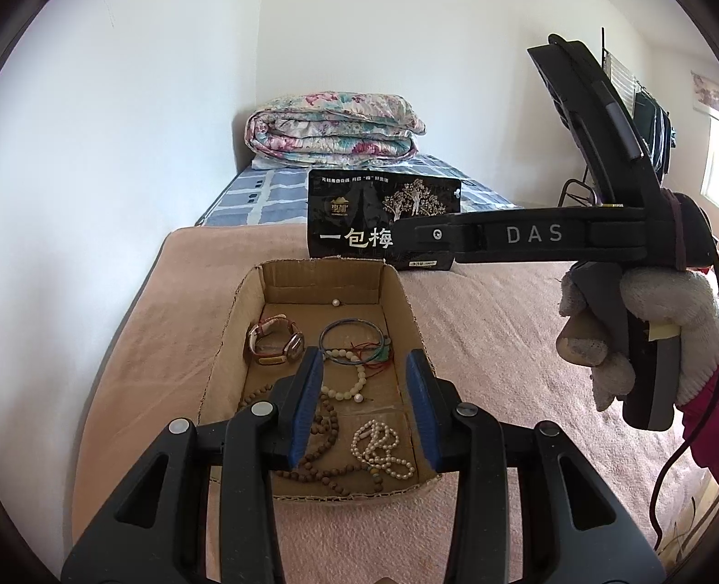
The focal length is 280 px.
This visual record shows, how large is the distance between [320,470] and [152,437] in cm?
16.7

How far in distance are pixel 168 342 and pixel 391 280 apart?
11.34 inches

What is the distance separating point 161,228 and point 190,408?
15.19 inches

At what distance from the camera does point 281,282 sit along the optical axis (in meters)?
0.347

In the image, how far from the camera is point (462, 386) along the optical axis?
272mm

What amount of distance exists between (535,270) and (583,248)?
48.5 centimetres

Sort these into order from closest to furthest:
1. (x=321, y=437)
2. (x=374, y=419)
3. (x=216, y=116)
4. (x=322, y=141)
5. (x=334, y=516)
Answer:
(x=334, y=516), (x=321, y=437), (x=374, y=419), (x=216, y=116), (x=322, y=141)

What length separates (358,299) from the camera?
1.197ft

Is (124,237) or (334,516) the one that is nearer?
(334,516)

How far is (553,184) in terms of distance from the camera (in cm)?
180.4

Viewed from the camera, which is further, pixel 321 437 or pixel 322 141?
pixel 322 141

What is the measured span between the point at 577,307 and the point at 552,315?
31.7 centimetres

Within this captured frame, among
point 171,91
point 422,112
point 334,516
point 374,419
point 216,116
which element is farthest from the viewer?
point 422,112

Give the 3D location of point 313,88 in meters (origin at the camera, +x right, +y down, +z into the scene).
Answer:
(-0.255, -1.105, 1.226)

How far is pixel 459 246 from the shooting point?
102mm

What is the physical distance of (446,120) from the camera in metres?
1.452

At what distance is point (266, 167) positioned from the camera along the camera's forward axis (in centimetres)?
100.8

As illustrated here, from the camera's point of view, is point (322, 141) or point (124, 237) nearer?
point (124, 237)

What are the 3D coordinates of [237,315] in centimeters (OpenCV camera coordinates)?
(-12.3, 2.4, 26.5)

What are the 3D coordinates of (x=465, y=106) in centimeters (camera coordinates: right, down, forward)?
(66.3, -115.8, 140.1)

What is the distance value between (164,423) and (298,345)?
168mm

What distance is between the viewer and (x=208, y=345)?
11.55 inches

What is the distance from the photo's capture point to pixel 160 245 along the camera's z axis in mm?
440
